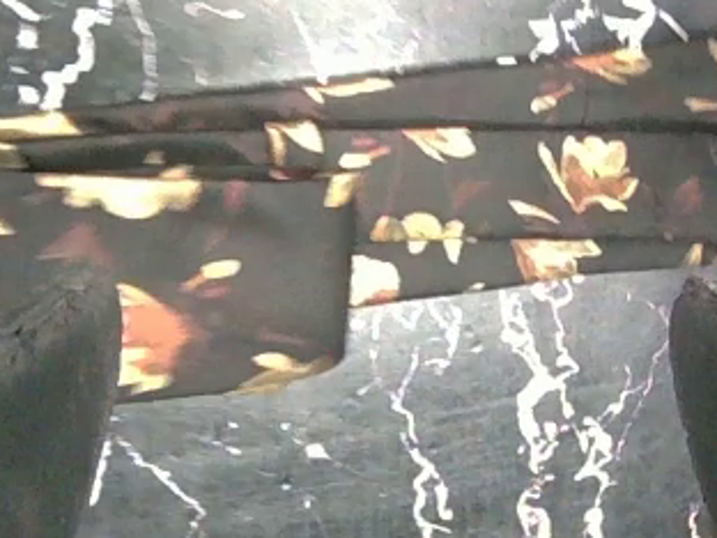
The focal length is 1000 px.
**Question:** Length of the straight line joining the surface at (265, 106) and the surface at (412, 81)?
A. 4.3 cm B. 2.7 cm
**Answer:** A. 4.3 cm

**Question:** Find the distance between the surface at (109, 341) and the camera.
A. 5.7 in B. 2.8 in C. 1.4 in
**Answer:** A. 5.7 in

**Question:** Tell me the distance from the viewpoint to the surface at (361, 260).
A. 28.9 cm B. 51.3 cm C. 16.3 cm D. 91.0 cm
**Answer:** A. 28.9 cm

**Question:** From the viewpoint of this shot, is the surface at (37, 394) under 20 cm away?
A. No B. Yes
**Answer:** B. Yes

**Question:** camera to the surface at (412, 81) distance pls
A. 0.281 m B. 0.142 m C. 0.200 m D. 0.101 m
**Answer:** A. 0.281 m

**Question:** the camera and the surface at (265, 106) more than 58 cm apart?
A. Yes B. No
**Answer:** B. No

